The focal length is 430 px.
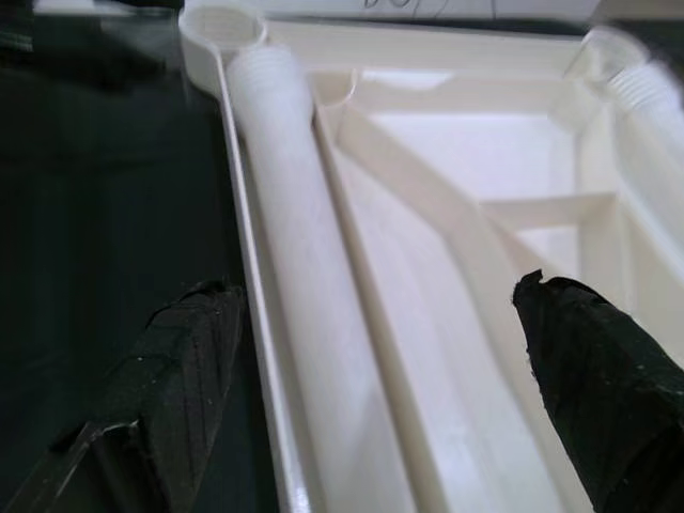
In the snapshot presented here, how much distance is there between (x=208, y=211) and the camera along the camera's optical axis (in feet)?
0.691

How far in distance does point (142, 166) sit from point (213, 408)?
0.174m

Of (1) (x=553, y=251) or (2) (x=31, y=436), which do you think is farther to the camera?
(1) (x=553, y=251)

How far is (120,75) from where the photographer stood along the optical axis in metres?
0.247

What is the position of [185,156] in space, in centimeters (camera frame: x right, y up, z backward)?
(-8.1, 5.0, -22.4)

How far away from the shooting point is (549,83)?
307mm

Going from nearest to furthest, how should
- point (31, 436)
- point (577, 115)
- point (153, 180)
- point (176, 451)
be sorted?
point (176, 451)
point (31, 436)
point (153, 180)
point (577, 115)

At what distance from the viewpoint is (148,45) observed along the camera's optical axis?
0.860 feet

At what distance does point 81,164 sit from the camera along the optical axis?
0.213 metres

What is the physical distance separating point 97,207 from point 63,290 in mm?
43

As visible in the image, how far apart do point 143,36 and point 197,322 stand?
9.98 inches

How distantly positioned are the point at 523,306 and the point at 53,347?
0.550 ft

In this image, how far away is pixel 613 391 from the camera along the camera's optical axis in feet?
0.229

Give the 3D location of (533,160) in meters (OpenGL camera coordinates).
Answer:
(0.123, 0.059, -0.277)

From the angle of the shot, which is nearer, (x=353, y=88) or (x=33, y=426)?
(x=33, y=426)

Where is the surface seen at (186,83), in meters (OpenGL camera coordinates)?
(-0.091, 0.099, -0.252)

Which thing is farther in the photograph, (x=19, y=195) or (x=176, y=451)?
(x=19, y=195)

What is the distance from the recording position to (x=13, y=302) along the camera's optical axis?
17.0 centimetres

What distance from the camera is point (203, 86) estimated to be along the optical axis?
0.252 meters

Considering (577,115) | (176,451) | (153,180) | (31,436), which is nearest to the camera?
(176,451)

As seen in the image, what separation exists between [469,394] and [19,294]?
0.601ft

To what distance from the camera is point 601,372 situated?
0.072 meters

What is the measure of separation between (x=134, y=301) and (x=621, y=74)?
0.328 m
